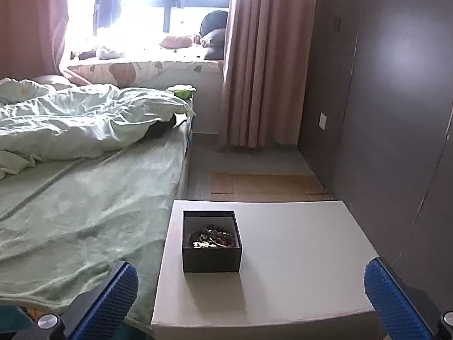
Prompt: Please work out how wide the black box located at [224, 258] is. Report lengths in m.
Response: 0.111 meters.

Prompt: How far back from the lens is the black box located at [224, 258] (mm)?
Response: 490 millimeters.

